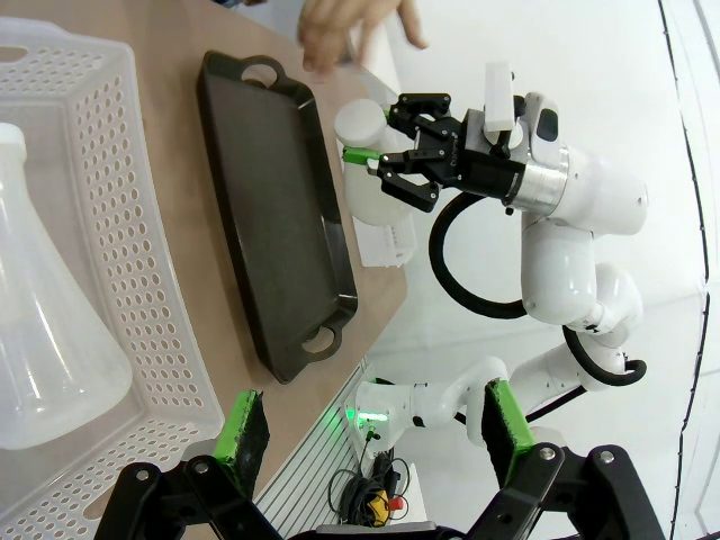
- Depth of pixel (308, 449) from the viewer? Roughly is fine.
- 83 centimetres
- Find the depth of pixel (116, 203). Roughly is fine.
- 25 centimetres
- How far off is pixel (107, 118) from whoever took this picture? Roughly is fine.
- 23 centimetres
- So how far away from us is pixel (209, 146) in this picture? Roughly is fine.
- 40 centimetres
- distance camera pixel (698, 336)
Roughly is fine.
- 160 centimetres
